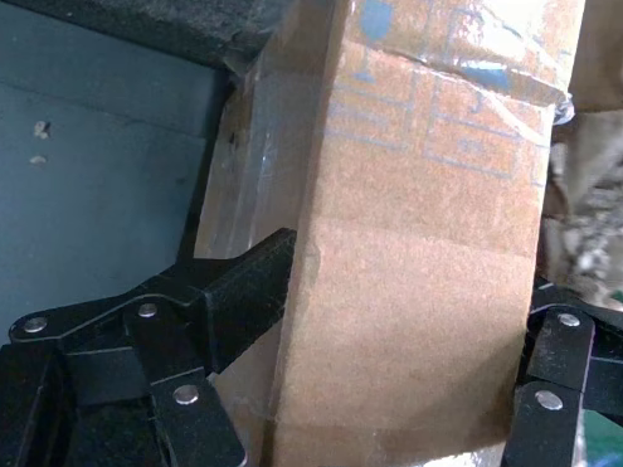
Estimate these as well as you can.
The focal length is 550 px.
depth reading for the spot at pixel 388,242 ... 11 cm
distance camera to the spot at pixel 493,379 ... 11 cm
the spot at pixel 35,368 depth ... 9 cm
measured distance the spot at pixel 419,180 to the spot at pixel 609,324 ... 5 cm
the spot at pixel 609,324 distance from viewpoint ... 11 cm
